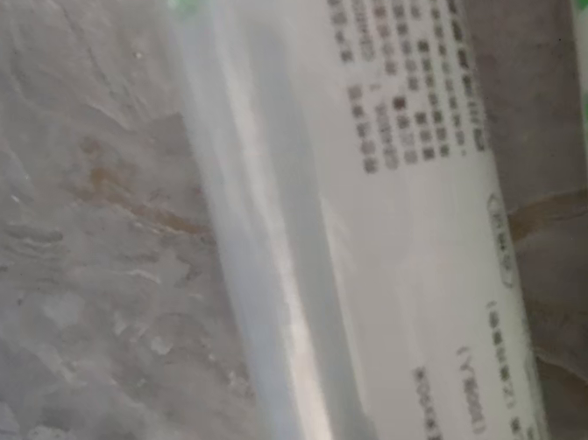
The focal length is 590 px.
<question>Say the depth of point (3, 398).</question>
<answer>Roughly 168 millimeters.</answer>
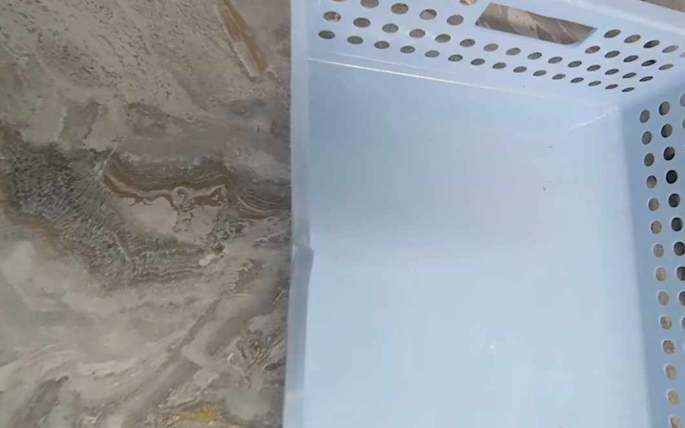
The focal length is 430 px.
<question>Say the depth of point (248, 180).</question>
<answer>Roughly 233 millimeters.</answer>
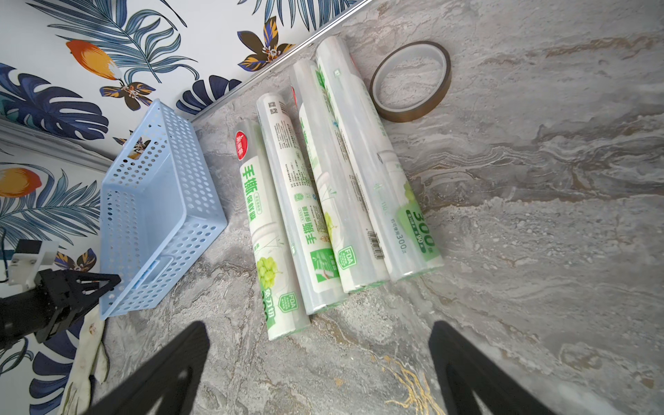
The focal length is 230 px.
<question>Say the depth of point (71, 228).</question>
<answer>Roughly 681 millimeters.</answer>
